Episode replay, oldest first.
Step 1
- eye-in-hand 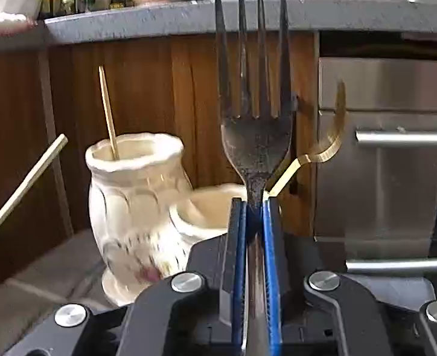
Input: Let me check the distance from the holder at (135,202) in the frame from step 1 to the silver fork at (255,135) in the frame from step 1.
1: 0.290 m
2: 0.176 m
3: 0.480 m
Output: 2
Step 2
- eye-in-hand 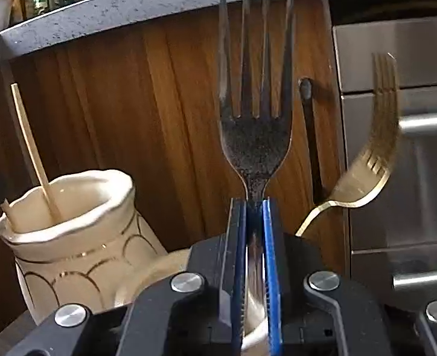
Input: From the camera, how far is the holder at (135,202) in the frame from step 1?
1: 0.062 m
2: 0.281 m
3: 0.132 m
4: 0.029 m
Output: 2
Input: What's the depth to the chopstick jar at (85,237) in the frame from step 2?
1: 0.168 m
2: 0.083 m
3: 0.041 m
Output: 1
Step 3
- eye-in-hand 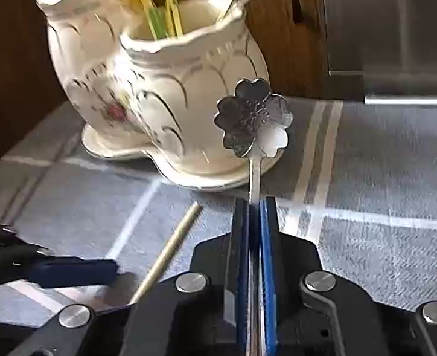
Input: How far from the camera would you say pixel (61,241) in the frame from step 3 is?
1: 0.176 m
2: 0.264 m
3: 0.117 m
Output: 2
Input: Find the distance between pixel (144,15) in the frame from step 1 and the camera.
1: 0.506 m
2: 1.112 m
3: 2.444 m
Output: 1
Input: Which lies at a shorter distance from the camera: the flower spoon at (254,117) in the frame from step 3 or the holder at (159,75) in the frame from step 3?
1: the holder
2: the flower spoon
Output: 2
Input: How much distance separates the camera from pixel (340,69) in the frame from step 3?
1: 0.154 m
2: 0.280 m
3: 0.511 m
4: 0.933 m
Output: 3
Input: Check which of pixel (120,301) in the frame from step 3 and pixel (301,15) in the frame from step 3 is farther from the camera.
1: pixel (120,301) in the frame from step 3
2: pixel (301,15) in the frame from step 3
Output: 2
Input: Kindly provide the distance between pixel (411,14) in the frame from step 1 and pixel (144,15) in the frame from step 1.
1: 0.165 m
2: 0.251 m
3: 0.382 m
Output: 3
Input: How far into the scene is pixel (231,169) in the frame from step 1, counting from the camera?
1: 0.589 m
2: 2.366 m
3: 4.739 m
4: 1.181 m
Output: 1
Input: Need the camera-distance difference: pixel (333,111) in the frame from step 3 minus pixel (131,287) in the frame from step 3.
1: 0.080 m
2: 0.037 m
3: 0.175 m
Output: 1
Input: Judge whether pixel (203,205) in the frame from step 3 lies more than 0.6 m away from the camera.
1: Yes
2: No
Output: 2
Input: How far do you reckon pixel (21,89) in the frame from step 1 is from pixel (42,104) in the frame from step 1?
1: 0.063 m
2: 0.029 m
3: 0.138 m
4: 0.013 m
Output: 1
